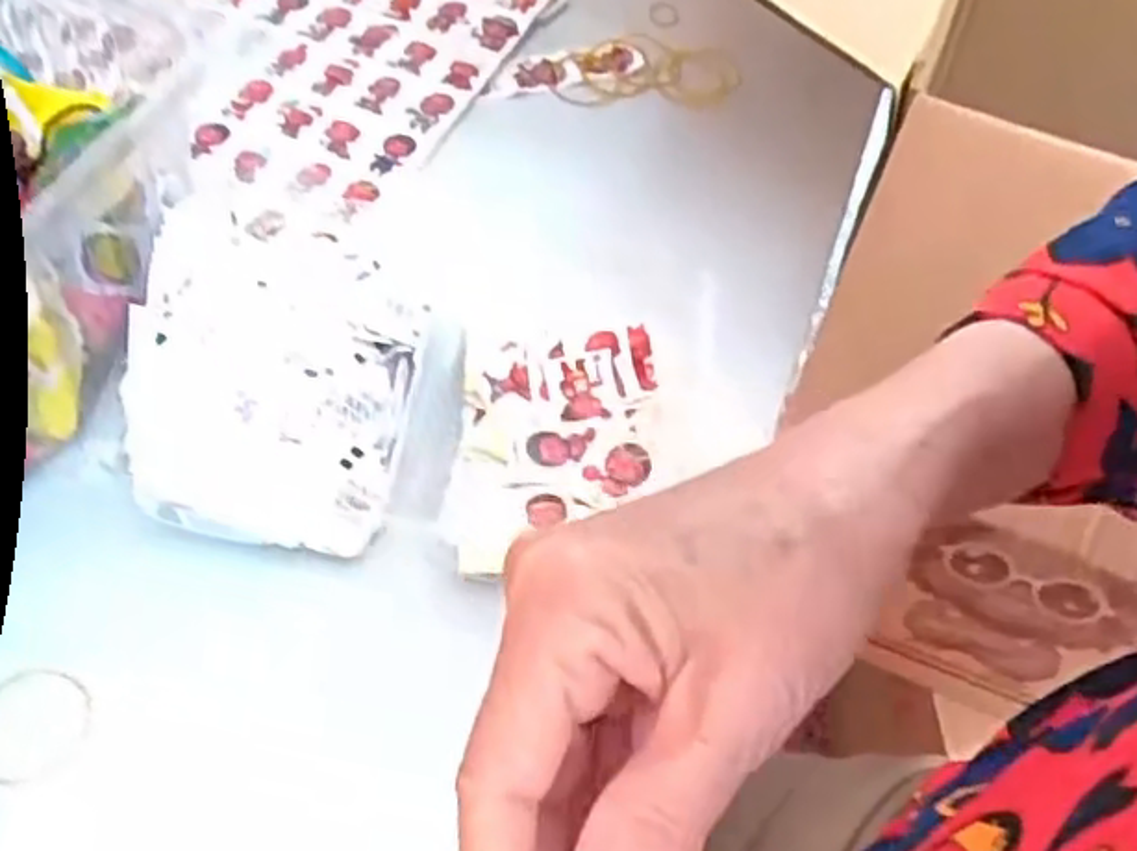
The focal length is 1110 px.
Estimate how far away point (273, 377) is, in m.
0.46
